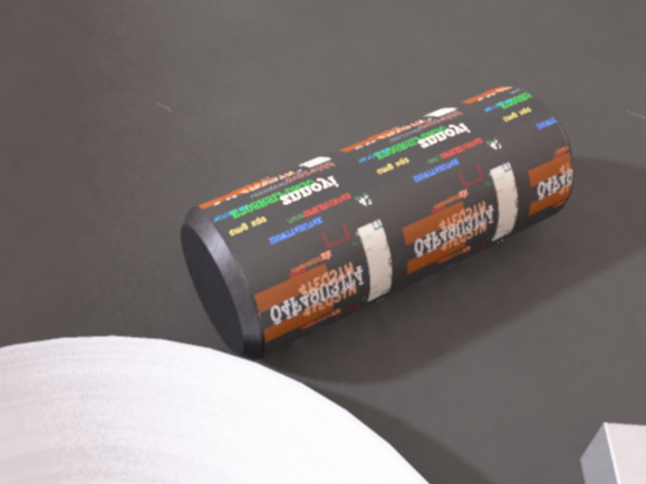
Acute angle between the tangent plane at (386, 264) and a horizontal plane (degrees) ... 72
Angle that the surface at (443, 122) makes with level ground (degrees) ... 14
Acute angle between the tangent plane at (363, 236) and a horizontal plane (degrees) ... 46
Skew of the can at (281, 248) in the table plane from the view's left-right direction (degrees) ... 32
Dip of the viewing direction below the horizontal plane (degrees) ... 47
